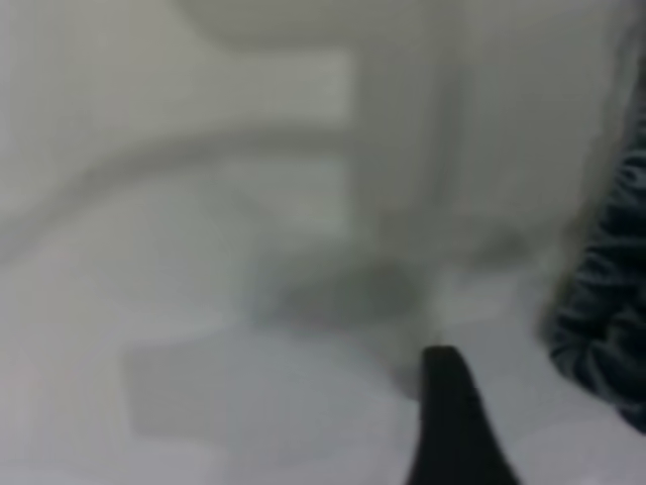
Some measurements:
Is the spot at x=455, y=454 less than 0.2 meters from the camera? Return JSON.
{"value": true}

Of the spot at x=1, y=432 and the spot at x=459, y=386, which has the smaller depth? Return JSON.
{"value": "spot at x=459, y=386"}

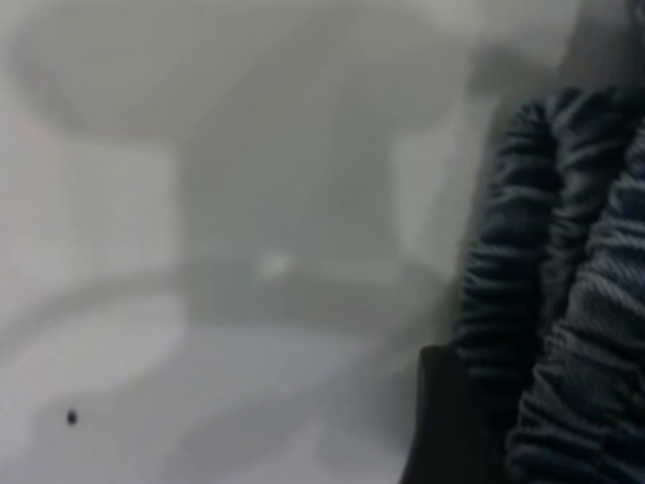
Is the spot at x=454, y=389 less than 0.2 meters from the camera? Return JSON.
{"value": true}

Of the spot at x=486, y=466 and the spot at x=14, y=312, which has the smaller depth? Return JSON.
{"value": "spot at x=486, y=466"}

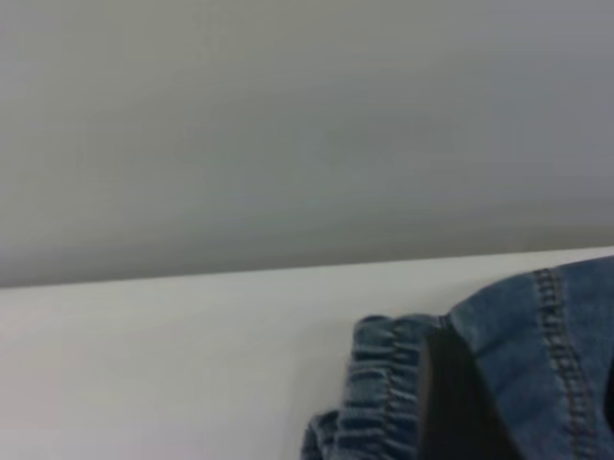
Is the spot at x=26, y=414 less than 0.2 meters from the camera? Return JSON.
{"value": false}

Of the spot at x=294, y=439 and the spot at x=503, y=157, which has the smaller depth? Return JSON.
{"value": "spot at x=294, y=439"}

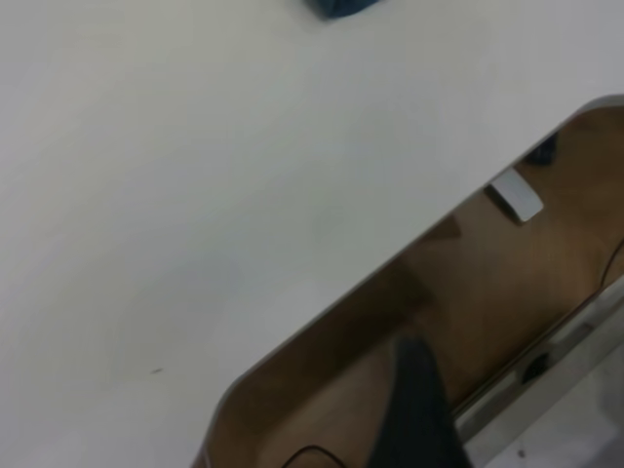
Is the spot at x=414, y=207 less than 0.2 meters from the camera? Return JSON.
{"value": false}

